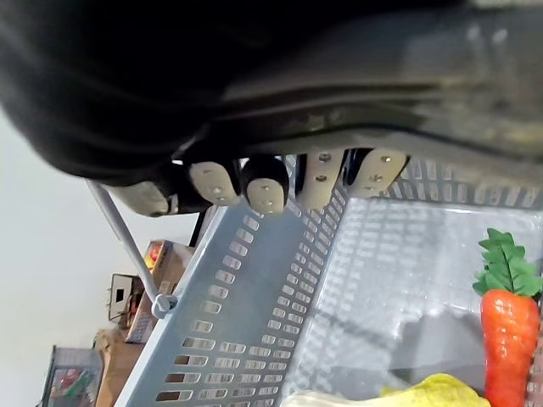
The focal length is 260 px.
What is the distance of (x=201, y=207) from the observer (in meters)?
0.095

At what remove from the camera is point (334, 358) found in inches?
11.05

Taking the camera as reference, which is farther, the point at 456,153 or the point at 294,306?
the point at 294,306

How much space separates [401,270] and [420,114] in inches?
10.83

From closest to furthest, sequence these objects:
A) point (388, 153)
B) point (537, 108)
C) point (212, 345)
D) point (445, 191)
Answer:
point (537, 108), point (388, 153), point (212, 345), point (445, 191)

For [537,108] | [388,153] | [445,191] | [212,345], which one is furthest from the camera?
[445,191]

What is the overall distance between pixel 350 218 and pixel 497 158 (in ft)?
0.978

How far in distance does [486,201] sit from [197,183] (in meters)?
0.304

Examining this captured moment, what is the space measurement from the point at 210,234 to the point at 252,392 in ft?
0.575

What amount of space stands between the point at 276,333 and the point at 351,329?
8.7 centimetres

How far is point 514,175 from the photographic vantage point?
6.2 cm

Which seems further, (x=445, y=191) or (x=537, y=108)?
(x=445, y=191)

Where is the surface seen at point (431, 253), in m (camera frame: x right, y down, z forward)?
(0.180, 0.044, 0.277)

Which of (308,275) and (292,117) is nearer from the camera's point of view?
(292,117)

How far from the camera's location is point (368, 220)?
13.15 inches

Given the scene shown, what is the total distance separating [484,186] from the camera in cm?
24.7

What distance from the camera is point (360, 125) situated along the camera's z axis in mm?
62

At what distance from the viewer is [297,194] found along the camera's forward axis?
0.096 metres

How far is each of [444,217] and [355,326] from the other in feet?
0.516

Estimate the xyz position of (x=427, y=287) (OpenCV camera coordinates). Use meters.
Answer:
(0.169, 0.076, 0.266)

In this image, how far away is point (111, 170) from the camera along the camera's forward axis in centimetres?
6.8

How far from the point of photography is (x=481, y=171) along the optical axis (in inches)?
2.50

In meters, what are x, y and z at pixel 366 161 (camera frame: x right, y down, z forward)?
(0.029, -0.015, 0.072)
